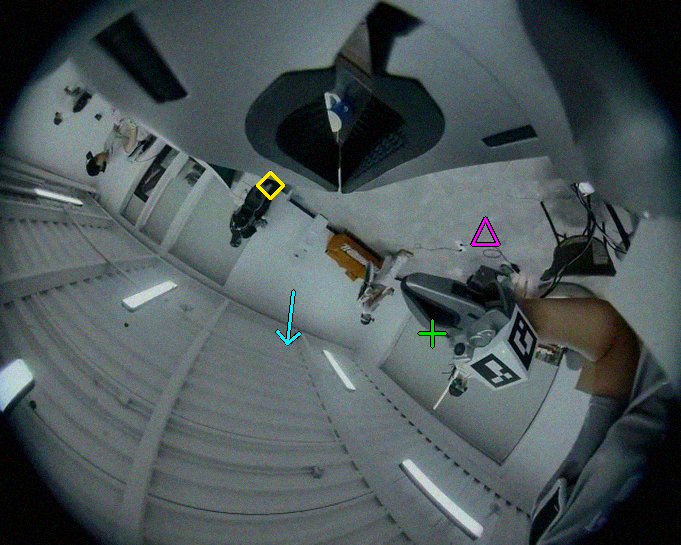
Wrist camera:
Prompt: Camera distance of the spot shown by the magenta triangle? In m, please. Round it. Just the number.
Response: 1.3

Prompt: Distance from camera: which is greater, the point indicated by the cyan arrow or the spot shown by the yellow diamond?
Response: point indicated by the cyan arrow

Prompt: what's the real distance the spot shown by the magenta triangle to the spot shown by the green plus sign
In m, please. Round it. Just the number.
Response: 2.8

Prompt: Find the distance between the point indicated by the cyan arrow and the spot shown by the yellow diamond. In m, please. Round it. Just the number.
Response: 3.2

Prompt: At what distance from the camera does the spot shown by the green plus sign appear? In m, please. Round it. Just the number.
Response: 3.3

